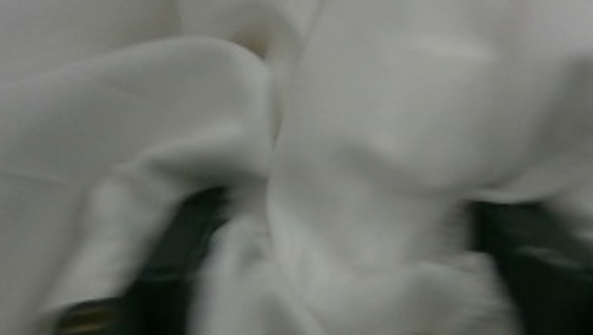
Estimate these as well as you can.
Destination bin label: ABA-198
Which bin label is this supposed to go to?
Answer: It should go to ABA-198.
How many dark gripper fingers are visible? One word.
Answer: Two
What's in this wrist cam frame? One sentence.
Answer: A blurry close-up of folded white fabric with two dark gripper fingers at the bottom edge.
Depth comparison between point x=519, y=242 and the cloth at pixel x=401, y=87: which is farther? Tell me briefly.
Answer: Probably the cloth at pixel x=401, y=87.
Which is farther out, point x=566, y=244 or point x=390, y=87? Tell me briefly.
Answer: Point x=390, y=87 lies farther out.
